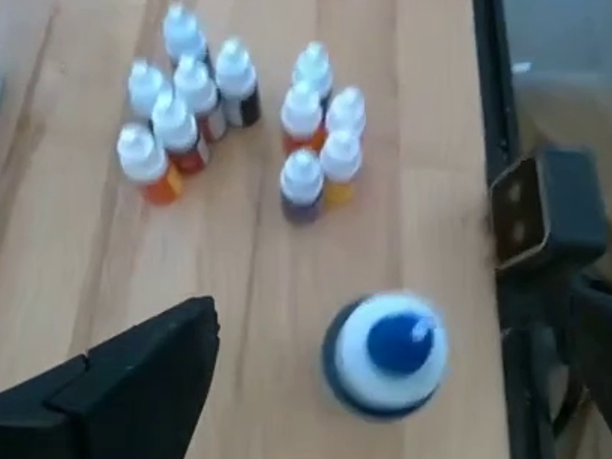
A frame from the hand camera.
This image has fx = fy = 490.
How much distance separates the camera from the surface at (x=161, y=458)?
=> 8.4 cm.
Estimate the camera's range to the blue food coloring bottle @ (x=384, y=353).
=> 11.1 cm.
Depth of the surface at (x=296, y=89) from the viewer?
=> 20.3 cm.
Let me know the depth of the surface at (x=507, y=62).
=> 26.5 cm.
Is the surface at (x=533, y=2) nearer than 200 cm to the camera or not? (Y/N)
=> Y.
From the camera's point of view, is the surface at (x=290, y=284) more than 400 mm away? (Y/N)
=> N.
